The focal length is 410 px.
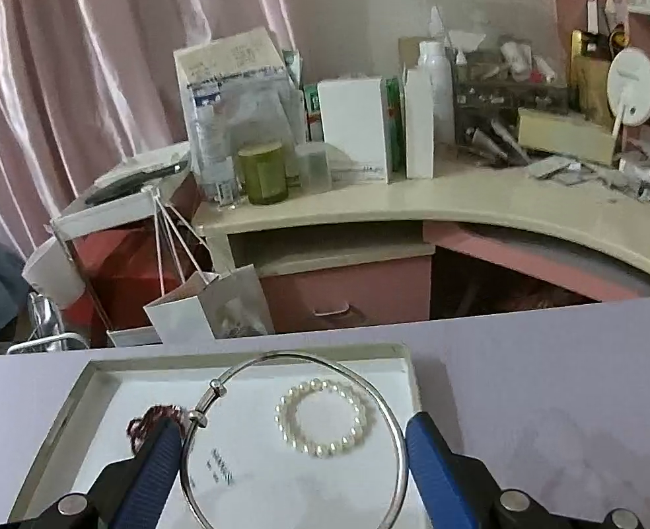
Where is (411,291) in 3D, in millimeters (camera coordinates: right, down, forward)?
(161, 47, 748)

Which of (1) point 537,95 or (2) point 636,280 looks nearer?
(2) point 636,280

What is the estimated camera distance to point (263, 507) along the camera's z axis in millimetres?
228

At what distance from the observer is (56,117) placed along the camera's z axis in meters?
0.80

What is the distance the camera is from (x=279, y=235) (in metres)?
0.74

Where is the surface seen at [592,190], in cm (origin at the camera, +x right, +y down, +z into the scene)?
(49.7, -15.4, 63.3)

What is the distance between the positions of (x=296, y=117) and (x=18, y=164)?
77.5 centimetres

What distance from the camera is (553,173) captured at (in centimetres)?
69.3

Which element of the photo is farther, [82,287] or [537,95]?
[537,95]

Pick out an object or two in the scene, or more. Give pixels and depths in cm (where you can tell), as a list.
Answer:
- paper bag (203,305): 60.4 cm
- tray (58,424): 27.3 cm
- dark red bracelet (150,417)
- pearl bracelet (325,420)
- cluttered curved desk (527,199): 61.8 cm

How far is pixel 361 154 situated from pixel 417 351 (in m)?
0.44

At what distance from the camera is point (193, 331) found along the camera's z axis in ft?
2.05

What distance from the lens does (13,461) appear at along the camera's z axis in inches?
10.33

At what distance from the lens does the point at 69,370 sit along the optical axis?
0.37 meters

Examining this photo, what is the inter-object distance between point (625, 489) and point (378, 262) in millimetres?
552

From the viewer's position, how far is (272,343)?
371mm

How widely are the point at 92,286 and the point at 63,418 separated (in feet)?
1.46

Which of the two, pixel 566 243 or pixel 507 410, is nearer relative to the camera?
pixel 507 410
